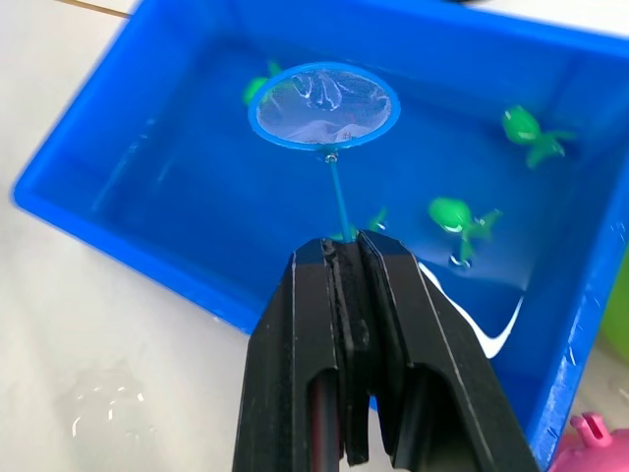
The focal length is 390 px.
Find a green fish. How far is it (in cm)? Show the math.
Position in the image: (523, 130)
Endpoints: (503, 125), (560, 155)
Size in pixels = √((560 - 503)² + (155 - 125)²) = 64 px
Physical size ≈ 3.4 cm
Depth = focal length · physical size / size in pixels = 390 · 3.4 / 64 = 20.7 cm
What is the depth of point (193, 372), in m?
0.228
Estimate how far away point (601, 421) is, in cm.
14.3
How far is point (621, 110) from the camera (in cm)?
17.7
